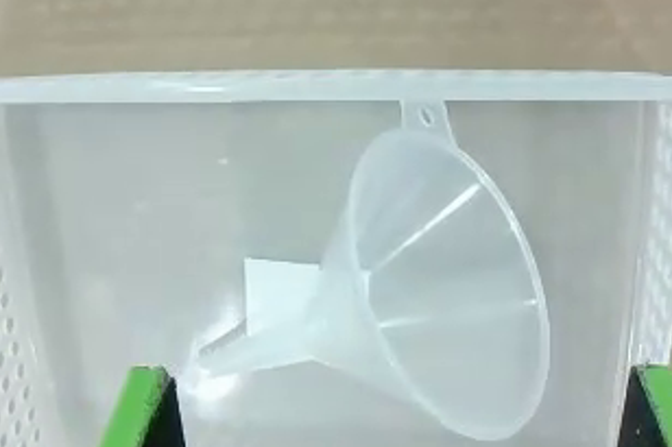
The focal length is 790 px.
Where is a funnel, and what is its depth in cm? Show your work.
Pixel: (426, 310)
Opposite edges: (330, 245), (533, 410)
Size in the image = √((533 - 330)² + (410 - 245)²) = 262 px
Actual size ≈ 10.7 cm
Depth = focal length · actual size / size in the image = 790 · 10.7 / 262 = 32.3 cm
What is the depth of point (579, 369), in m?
0.299
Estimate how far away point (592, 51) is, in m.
0.263
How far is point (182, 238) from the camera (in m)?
0.310
